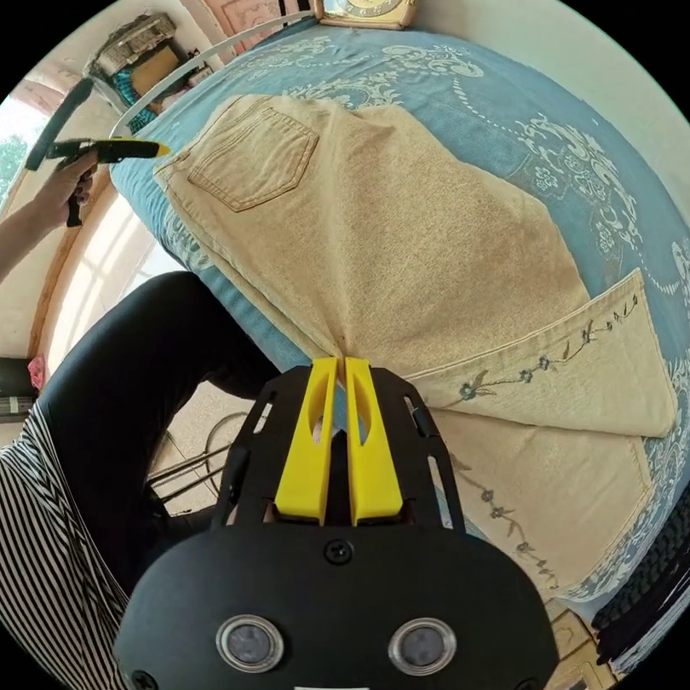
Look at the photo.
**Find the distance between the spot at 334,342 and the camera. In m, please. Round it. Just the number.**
0.17

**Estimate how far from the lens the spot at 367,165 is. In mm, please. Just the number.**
166

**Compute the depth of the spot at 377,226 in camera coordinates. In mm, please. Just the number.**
168

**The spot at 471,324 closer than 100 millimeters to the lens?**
No

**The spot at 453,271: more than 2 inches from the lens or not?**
Yes

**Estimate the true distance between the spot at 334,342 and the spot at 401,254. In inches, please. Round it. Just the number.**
3

